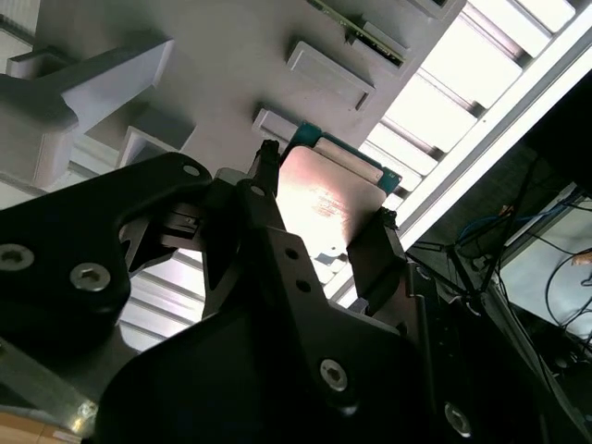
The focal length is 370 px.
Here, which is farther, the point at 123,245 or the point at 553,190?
the point at 553,190

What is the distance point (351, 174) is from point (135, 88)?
0.478 feet

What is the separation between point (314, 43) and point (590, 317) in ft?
5.653

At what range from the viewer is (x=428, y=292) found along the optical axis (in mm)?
106

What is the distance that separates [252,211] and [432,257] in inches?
50.98

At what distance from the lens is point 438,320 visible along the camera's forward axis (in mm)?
93

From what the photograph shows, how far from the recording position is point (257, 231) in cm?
9.0

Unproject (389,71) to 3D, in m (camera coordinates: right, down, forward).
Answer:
(0.056, -0.087, 0.215)

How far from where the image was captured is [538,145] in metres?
1.082

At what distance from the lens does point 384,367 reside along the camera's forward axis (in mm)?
76

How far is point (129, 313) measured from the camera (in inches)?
14.89

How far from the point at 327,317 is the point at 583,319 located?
70.71 inches

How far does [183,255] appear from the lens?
13.17 inches

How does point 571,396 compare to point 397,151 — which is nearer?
point 397,151

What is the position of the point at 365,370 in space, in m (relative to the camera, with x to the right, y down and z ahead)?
(0.014, 0.029, 0.071)

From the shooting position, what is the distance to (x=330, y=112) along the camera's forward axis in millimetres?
249

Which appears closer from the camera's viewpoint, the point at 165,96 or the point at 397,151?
the point at 165,96

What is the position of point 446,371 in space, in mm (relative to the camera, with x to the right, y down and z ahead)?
(32, 32, 77)

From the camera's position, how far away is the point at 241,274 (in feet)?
0.289

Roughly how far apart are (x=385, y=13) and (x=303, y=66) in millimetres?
56

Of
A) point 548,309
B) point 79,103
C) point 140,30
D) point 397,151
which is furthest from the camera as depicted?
point 548,309

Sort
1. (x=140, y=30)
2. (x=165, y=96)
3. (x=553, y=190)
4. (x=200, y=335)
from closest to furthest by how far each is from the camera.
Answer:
1. (x=200, y=335)
2. (x=140, y=30)
3. (x=165, y=96)
4. (x=553, y=190)

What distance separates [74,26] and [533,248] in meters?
1.383
